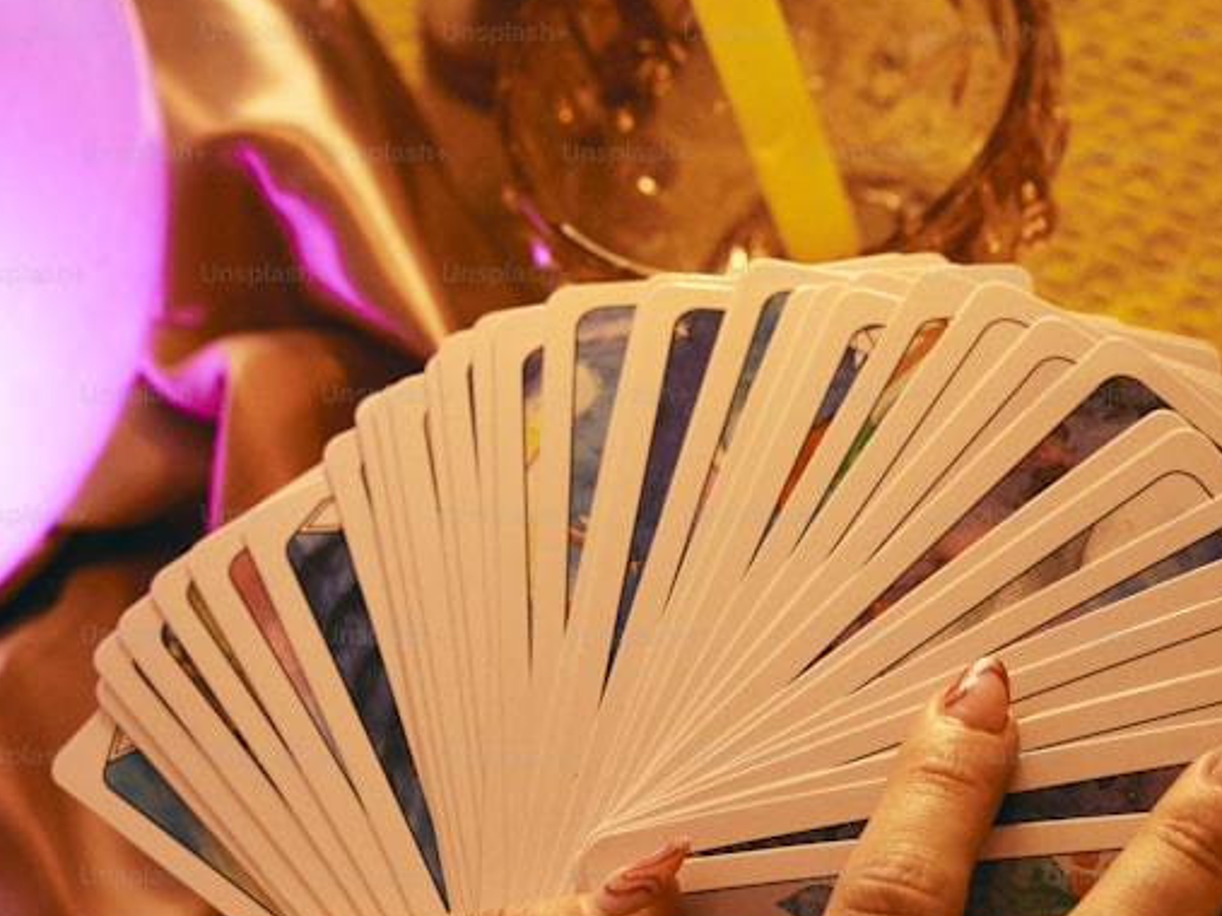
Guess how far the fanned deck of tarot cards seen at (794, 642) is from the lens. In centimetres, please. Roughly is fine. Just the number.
42
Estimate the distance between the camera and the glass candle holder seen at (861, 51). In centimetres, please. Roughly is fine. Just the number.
56
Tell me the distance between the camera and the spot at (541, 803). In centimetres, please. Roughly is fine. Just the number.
42
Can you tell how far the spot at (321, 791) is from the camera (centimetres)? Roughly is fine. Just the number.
44
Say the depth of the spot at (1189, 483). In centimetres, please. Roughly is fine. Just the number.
42
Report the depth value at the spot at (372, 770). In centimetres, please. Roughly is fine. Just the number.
44
